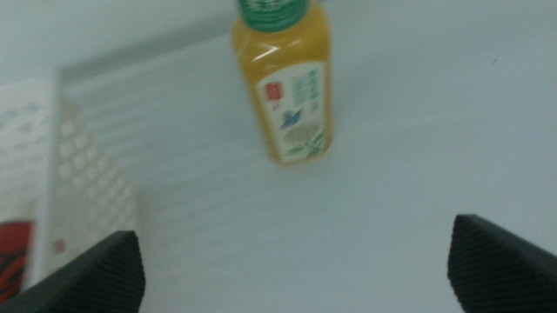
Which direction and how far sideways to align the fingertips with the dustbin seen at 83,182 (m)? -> left: 0.127
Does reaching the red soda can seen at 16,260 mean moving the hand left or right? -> left
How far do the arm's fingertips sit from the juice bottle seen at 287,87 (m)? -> 0.149
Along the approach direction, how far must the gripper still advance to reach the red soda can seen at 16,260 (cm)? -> 11.4
